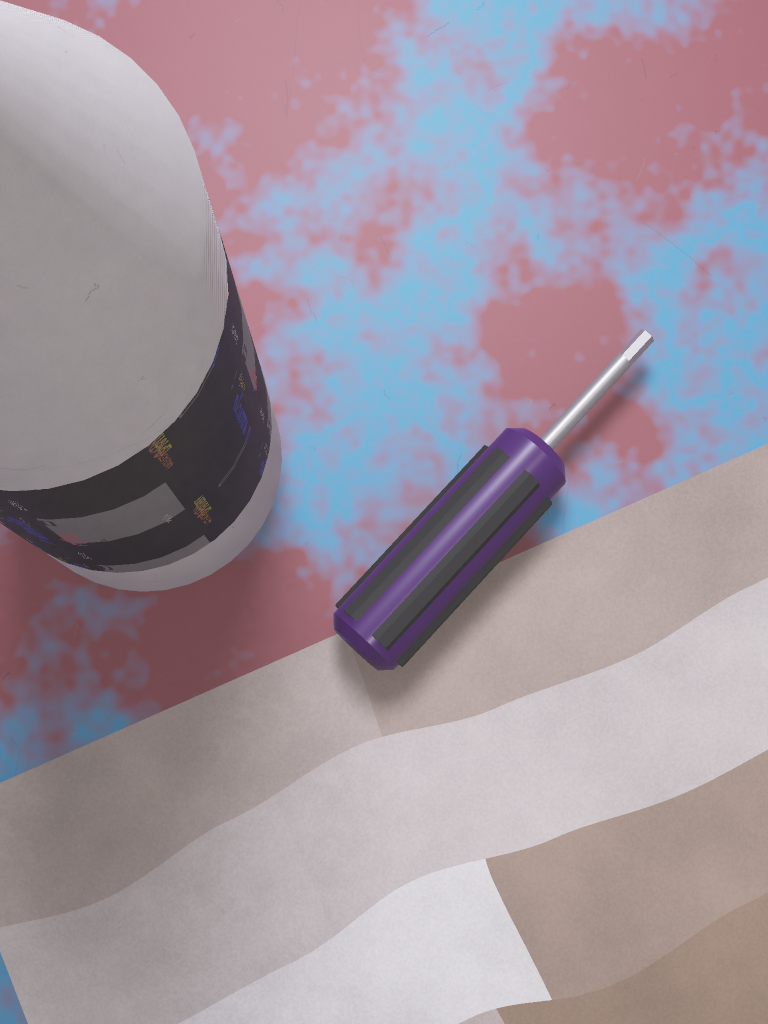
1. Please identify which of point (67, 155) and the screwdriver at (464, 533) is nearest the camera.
It's point (67, 155).
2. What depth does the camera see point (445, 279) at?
Depth: 44.2 cm.
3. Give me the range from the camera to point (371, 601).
That's 40.3 cm.
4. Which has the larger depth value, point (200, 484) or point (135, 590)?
Looks like point (135, 590).
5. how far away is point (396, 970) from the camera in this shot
I'd say 40.9 cm.
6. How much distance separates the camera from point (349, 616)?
That's 40.4 cm.
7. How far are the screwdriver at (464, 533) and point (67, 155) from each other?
They're about 20.9 cm apart.
